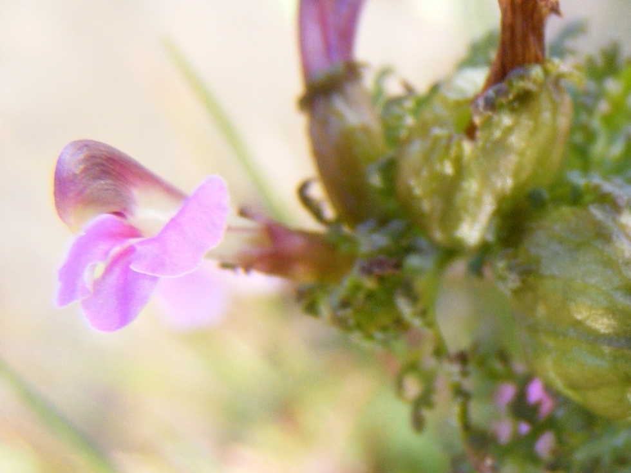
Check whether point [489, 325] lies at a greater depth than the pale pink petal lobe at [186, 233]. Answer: Yes.
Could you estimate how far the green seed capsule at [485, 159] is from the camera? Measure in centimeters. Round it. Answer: I'd say 6 centimeters.
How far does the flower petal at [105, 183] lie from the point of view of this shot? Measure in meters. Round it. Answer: 0.05 meters from the camera.
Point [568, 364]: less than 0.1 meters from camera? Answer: Yes.
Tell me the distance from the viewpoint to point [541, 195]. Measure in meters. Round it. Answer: The camera is 0.06 meters from point [541, 195].
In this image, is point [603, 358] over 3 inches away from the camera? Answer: No.
